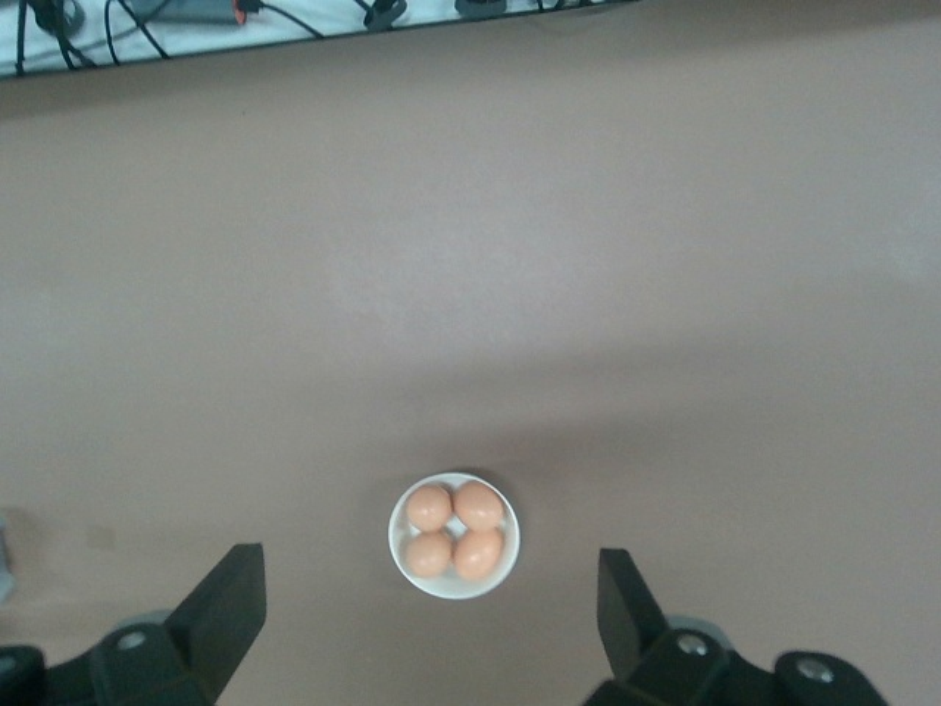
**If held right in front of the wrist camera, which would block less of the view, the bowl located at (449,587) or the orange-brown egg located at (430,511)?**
The orange-brown egg

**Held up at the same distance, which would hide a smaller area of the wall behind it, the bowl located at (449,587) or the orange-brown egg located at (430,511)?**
The orange-brown egg

